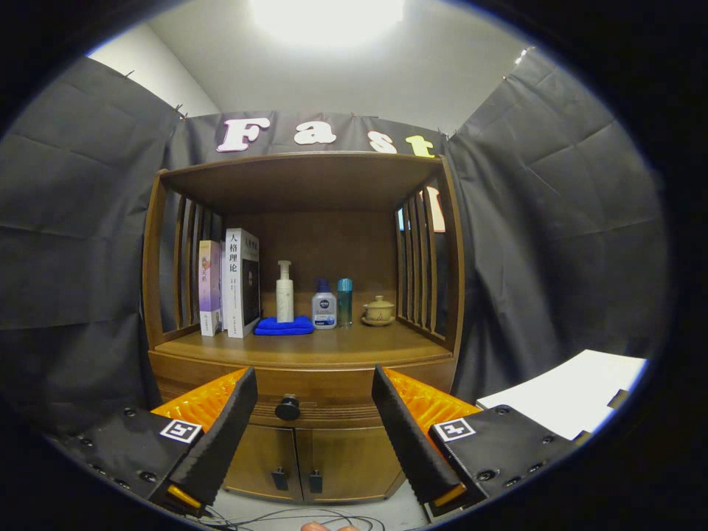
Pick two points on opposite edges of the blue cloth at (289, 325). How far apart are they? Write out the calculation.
Real size ≈ 13.2 cm
Opposite edges: (254, 327), (312, 324)
Size in the image = √((312 - 254)² + (327 - 324)²) = 58 px
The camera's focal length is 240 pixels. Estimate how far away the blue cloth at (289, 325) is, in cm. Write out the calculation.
Depth = focal length · real size / size in the image = 240 · 13.2 / 58 = 54.6 cm
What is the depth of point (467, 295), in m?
1.031
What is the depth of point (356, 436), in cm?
31.9
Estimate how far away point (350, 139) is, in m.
1.220
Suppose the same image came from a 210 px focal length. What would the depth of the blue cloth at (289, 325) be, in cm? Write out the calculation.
Depth = focal length · real size / size in the image = 210 · 13.2 / 58 = 47.8 cm
